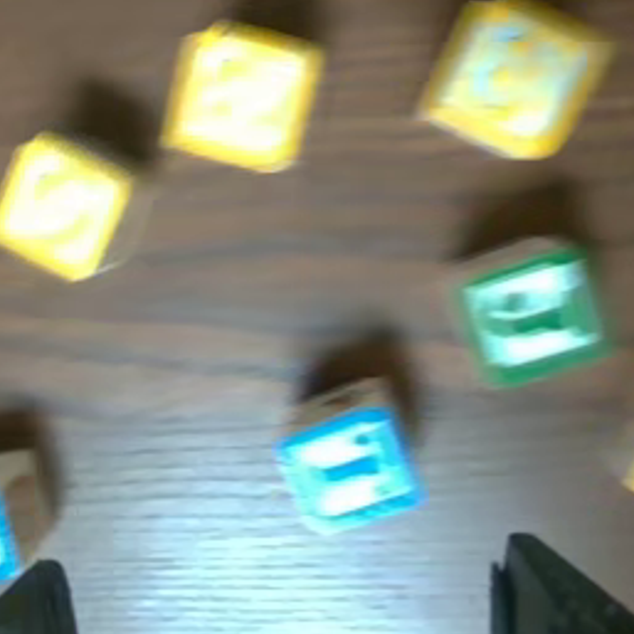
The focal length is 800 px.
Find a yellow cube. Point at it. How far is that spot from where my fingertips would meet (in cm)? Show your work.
Where the fingertips would meet: at (261, 618), depth: about 9.5 cm
Yellow cube: at (521, 67), depth: about 19.3 cm
Forward = object depth - fingertip depth = 19.3 - 9.5 = 9.8 cm
Right of the fingertips: about 6.3 cm
Down from the fingertips: about -9.7 cm
Straight-line distance = sqrt(forward^2 + right^2 + down^2) = sqrt(9.8^2 + 6.3^2 + (-9.7)^2) = 15.2 cm
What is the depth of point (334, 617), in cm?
26.1
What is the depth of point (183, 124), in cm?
20.6
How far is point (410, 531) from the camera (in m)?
0.25
